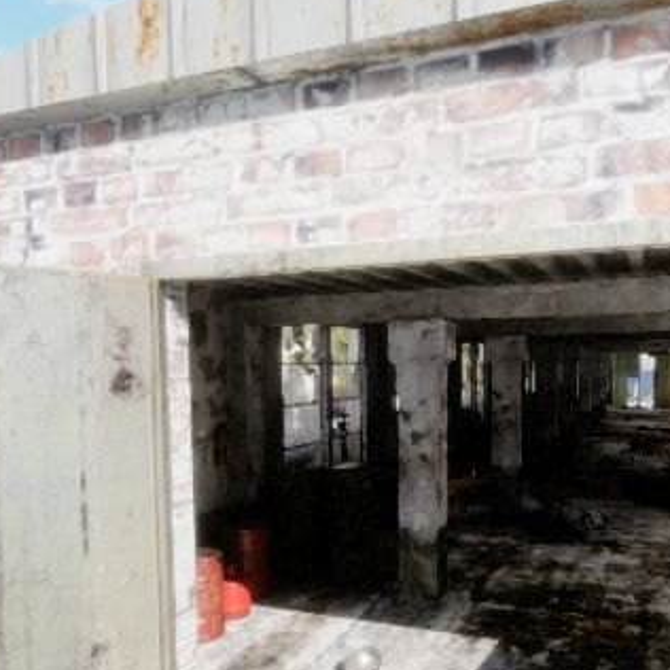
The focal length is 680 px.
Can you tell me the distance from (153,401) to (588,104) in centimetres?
287

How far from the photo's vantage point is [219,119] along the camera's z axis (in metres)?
4.12

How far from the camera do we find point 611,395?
4700cm

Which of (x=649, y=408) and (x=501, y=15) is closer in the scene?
(x=501, y=15)

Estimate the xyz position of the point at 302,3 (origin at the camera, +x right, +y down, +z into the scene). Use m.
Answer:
(-0.15, -1.63, 3.62)

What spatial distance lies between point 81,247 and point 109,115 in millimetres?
824

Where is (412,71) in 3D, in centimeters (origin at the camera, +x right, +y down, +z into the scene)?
(41, -132, 361)

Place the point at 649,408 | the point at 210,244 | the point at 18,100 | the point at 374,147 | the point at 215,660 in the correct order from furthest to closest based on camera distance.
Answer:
the point at 649,408 > the point at 215,660 > the point at 18,100 > the point at 210,244 > the point at 374,147

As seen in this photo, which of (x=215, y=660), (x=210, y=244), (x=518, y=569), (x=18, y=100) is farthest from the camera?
(x=518, y=569)

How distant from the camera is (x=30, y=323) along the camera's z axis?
3.71 meters

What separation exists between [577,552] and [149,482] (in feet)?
31.0

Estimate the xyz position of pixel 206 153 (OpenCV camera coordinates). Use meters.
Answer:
(-0.73, -1.03, 4.15)

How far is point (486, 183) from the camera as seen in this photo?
3415 mm

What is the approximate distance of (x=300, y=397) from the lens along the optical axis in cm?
5704

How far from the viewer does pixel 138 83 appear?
4058 millimetres

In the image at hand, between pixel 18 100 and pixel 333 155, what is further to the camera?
pixel 18 100

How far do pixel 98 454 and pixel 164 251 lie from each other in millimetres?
1274

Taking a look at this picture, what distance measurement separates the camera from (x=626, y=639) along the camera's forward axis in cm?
758

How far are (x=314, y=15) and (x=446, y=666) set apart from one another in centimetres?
641

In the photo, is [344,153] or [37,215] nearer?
[344,153]

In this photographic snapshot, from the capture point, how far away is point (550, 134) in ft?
10.8

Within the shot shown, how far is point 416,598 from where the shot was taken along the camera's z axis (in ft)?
29.9

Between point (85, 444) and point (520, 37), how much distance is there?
310 centimetres
